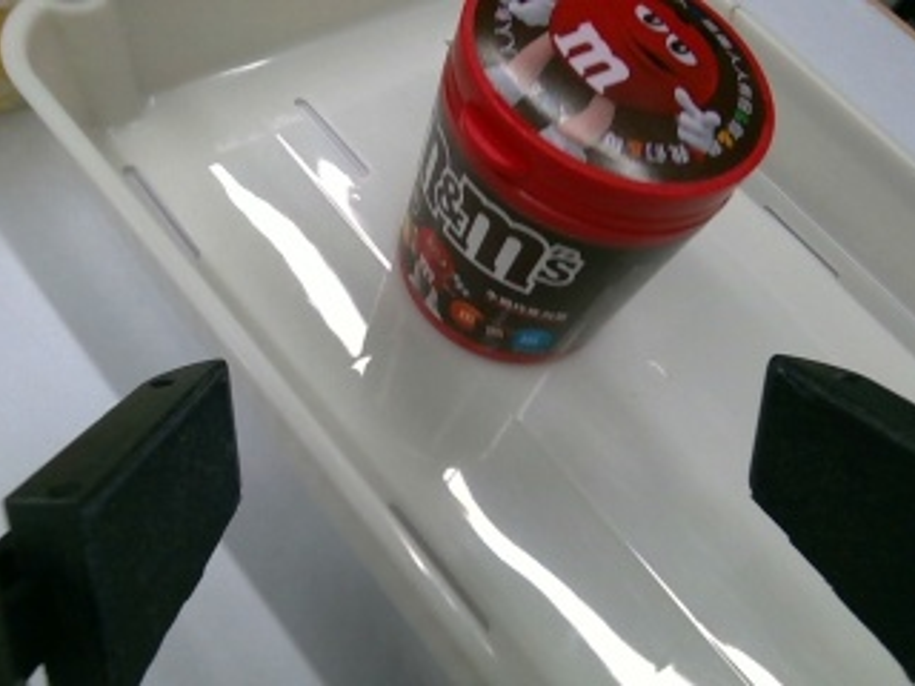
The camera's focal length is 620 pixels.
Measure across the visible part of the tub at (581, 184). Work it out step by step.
Real size ≈ 5.8 cm
Opposite edges: (431, 138), (719, 210)
Apparent size = √((719 - 431)² + (210 - 138)²) = 297 px
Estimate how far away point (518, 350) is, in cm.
16.1
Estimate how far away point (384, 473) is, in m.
0.151
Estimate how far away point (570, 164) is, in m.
0.105
